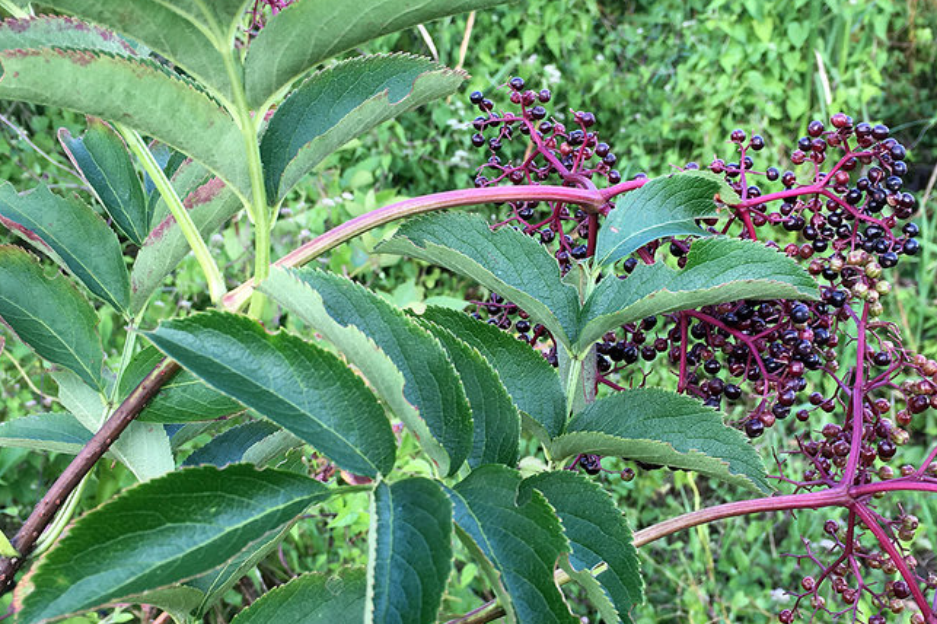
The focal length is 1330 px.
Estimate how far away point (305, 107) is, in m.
0.477
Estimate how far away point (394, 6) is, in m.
0.419
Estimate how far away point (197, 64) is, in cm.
41.9
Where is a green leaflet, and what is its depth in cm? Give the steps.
Pixel: (165, 537)
Endpoints: (22, 601), (314, 481)
Size in the image = √((314 − 22)² + (601 − 481)²) = 316 px
True size ≈ 9.3 cm
Depth = focal length × true size / size in the image = 1330 × 9.3 / 316 = 39.1 cm
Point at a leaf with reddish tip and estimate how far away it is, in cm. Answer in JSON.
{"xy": [375, 9], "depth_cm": 41.7}
